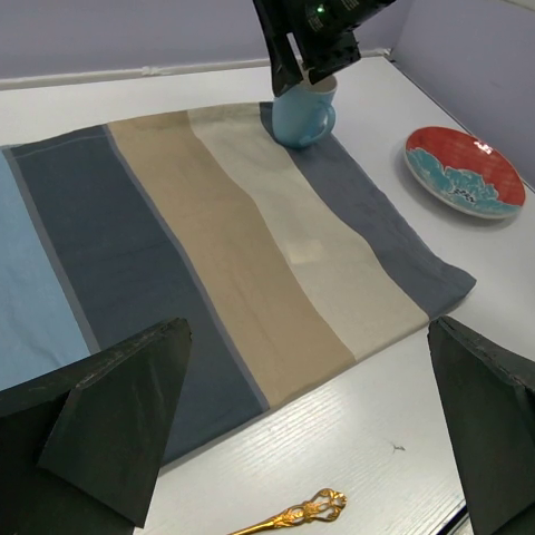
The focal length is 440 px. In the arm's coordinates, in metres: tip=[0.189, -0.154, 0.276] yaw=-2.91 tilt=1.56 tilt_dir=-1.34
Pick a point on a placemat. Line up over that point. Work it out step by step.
Placemat: at (112, 229)
Spot straight below the gripper: (230, 494)
Gap right in the picture ≈ -0.159 m
Gap up in the picture ≈ 0.243 m
Picture right, in the arm's axes = (cos(yaw), sin(yaw)) = (cos(-2.91), sin(-2.91)) = (-0.973, -0.230)
Picture up, in the arm's axes = (-sin(yaw), cos(yaw)) = (0.230, -0.973)
Move = gap right · picture right + gap up · picture up = -0.159 · (-0.973, -0.230) + 0.243 · (0.230, -0.973) = (0.211, -0.200) m
Target = tip + move = (0.189, -0.154) + (0.211, -0.200) = (0.400, -0.354) m
Length of the move = √(0.211² + (-0.200)²) = 0.291 m
Lined up to begin with (within 0.02 m)? 0.291 ≥ 0.02, so no
